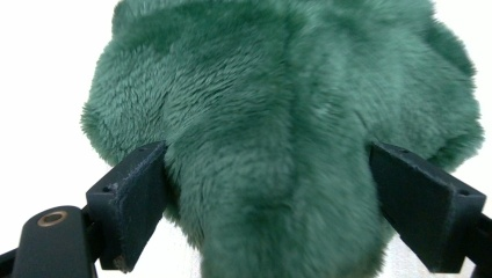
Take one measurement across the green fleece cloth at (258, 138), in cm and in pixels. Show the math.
Physical span ≈ 19.0 cm
Opposite edges: (89, 138), (480, 138)
Span in pixels = 480 − 89 = 391 px
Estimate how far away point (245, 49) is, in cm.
11.1
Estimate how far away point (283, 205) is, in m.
0.082
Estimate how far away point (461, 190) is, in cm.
6.7
